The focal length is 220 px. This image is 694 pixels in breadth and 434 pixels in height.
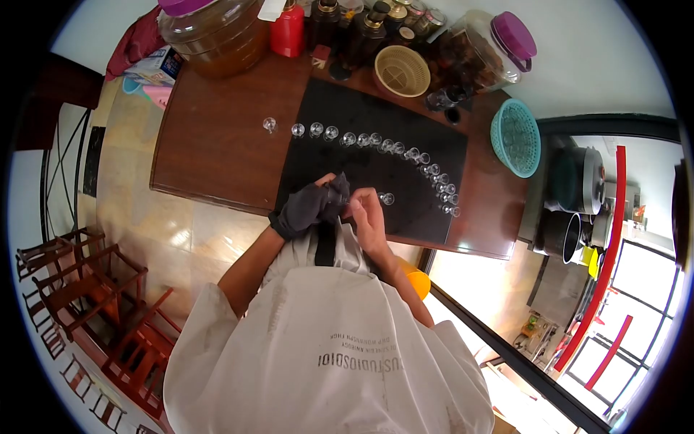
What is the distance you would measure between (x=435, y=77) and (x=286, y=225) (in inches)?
22.57

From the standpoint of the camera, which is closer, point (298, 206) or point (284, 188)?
point (298, 206)

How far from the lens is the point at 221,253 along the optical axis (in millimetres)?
1274

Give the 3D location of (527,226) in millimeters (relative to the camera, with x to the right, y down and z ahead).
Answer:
(795, 46, 760)

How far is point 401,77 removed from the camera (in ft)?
1.85

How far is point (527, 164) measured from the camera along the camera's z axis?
0.64m

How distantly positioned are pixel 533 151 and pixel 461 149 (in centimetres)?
35.5

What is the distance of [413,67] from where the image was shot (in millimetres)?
538

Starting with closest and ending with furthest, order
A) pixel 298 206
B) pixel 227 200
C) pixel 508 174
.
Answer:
pixel 298 206, pixel 227 200, pixel 508 174

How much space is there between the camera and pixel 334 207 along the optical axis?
0.38 meters

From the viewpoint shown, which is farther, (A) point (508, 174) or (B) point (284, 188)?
(A) point (508, 174)

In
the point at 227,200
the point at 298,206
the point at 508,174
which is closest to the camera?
the point at 298,206

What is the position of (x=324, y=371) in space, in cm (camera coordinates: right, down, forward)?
(-2.5, 15.4, 18.0)

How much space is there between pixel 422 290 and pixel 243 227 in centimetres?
114.9

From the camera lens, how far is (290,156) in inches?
21.44

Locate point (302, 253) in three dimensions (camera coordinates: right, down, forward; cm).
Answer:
(-8.0, 6.3, 37.0)

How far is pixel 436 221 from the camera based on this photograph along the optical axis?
666 millimetres

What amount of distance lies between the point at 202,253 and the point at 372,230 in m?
1.33

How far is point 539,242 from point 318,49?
1128mm

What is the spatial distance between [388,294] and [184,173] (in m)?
0.59

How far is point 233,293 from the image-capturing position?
313 mm

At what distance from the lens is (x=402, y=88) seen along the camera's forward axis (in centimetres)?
56.9
